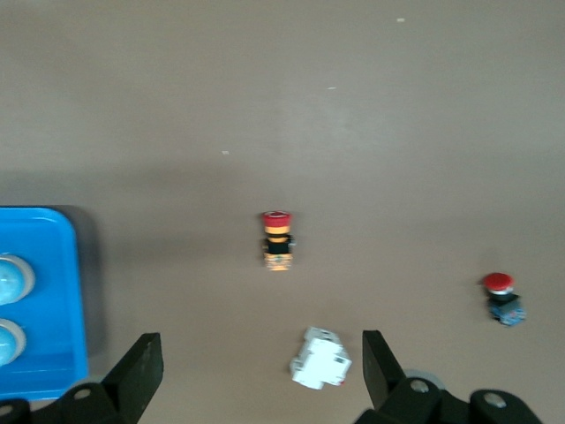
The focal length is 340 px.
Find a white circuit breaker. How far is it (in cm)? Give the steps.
Pixel: (322, 362)
Opposite edges: (309, 387), (335, 334)
Size in pixels = √((335 - 309)² + (387 - 334)²) = 59 px
Actual size ≈ 8.5 cm
Distance = focal length · actual size / size in pixels = 340 · 8.5 / 59 = 49.0 cm
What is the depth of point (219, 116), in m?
0.45
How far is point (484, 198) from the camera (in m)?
0.51
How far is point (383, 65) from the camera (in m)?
0.46
